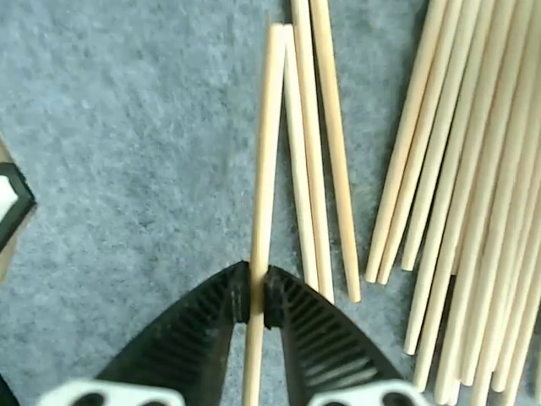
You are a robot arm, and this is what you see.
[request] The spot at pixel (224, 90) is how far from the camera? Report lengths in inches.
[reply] It's 5.6 inches away.
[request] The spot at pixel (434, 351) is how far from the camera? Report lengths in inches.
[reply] It's 6.5 inches away.
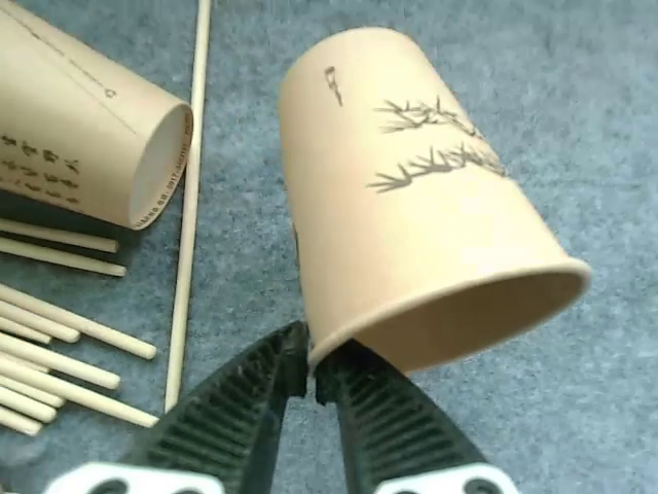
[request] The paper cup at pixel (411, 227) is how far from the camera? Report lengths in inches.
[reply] It's 3.9 inches away.
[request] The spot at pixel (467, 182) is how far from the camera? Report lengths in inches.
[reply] It's 4.1 inches away.
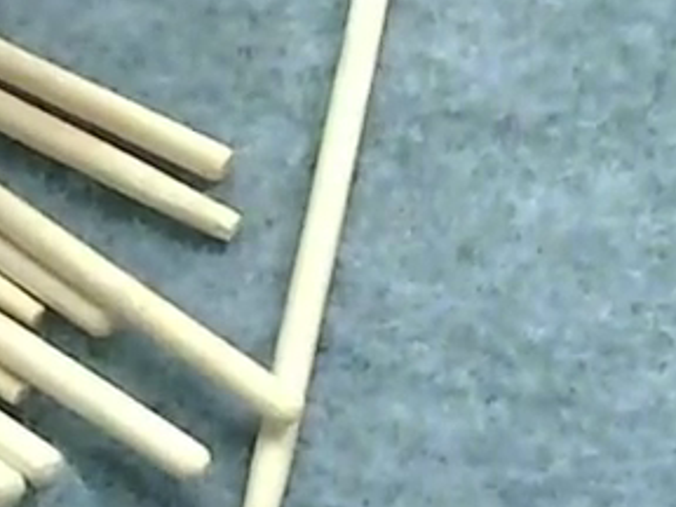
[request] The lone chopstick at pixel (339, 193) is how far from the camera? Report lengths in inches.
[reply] It's 6.3 inches away.
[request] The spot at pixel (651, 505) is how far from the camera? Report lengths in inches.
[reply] It's 5.8 inches away.
